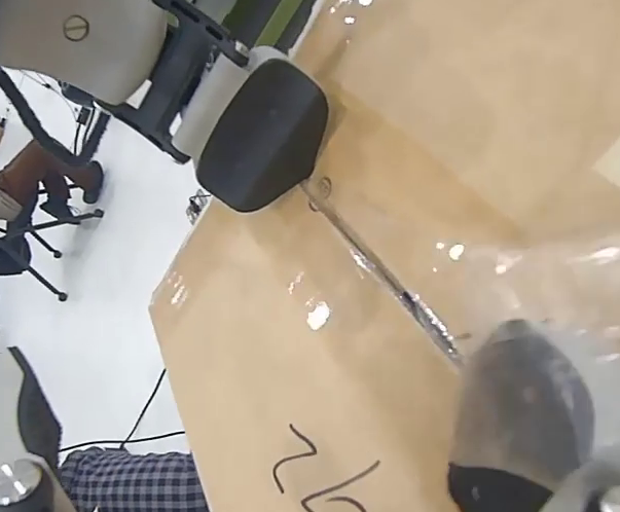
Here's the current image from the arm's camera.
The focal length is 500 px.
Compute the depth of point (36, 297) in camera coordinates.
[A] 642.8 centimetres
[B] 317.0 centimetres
B

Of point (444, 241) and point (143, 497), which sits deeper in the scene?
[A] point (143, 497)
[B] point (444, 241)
A

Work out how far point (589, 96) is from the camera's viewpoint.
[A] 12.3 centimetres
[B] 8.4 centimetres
A

